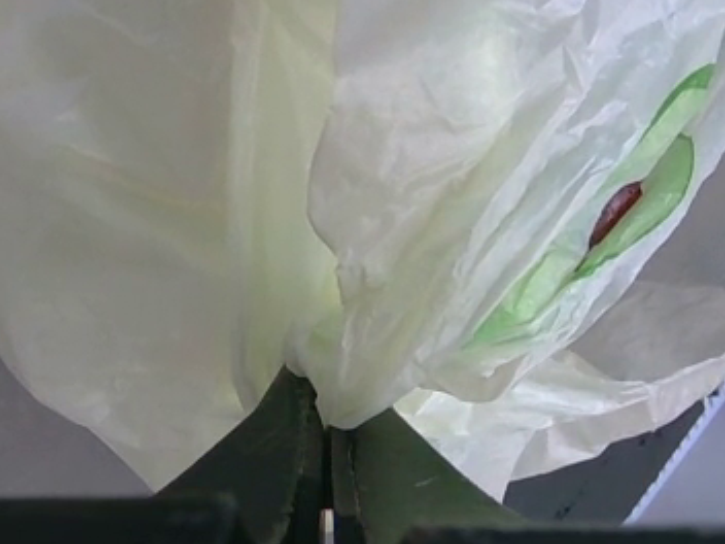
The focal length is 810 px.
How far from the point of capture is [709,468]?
23.40 inches

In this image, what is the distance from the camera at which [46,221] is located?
175 millimetres

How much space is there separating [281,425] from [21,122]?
101mm

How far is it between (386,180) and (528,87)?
0.086ft

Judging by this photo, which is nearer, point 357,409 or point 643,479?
point 357,409

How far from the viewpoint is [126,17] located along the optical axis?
165 mm

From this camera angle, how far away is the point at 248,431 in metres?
0.101

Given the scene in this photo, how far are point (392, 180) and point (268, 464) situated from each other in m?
0.040

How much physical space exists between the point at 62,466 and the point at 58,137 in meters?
0.162

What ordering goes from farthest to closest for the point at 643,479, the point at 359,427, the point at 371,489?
the point at 643,479
the point at 359,427
the point at 371,489

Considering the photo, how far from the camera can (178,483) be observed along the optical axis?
3.23 inches

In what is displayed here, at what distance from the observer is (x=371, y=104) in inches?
4.09

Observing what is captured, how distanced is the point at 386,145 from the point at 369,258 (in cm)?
1.5

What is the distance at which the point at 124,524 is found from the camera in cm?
3.3

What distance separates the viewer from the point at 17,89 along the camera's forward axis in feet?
0.539

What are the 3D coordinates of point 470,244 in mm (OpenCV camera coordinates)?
(14, -4, 110)

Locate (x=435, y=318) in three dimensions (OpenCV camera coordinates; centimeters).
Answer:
(1.0, 0.6, 10.9)

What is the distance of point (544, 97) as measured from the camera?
11.6 centimetres

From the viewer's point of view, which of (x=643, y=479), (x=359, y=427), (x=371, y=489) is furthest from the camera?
(x=643, y=479)

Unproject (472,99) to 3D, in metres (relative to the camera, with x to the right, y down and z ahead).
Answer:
(0.015, -0.023, 0.109)

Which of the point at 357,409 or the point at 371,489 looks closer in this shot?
the point at 371,489
